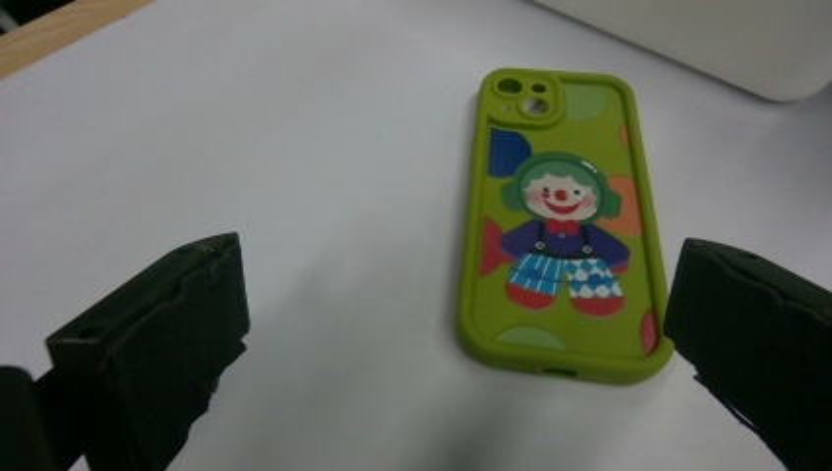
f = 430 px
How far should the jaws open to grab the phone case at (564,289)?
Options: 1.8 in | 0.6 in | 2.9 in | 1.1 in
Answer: 2.9 in
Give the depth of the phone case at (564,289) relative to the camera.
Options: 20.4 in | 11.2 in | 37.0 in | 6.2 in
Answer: 6.2 in
